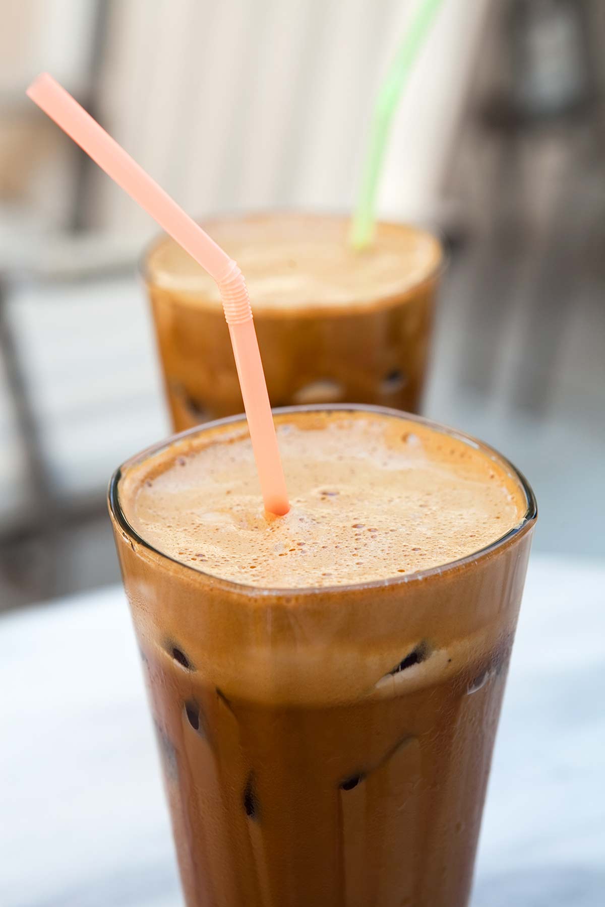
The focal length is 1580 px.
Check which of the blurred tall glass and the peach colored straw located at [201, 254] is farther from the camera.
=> The blurred tall glass.
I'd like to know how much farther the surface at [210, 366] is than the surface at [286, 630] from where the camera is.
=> Approx. 164 mm.
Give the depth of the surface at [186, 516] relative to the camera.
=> Approx. 315 mm.
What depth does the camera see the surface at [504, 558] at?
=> Approx. 290 mm.
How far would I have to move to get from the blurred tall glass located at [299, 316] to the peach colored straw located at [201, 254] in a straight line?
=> Approx. 133 mm.
